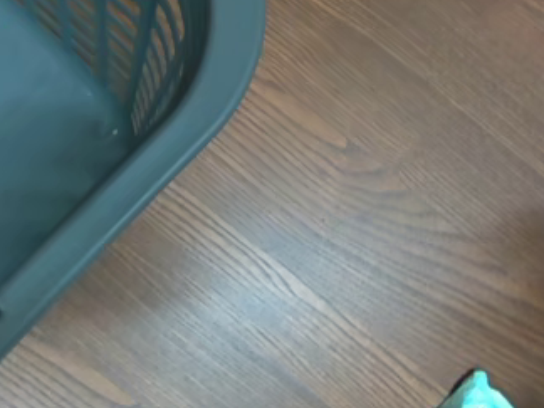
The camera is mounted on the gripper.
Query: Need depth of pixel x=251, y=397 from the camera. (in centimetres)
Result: 45.1 centimetres.
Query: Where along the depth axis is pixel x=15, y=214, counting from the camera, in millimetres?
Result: 416 millimetres.
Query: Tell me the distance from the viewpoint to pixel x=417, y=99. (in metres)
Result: 0.508 metres.
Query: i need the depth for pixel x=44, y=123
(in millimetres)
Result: 427 millimetres.
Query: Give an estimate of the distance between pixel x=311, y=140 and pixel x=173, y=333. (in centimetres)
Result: 20.3 centimetres.
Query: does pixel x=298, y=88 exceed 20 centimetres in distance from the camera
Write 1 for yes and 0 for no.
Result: 1
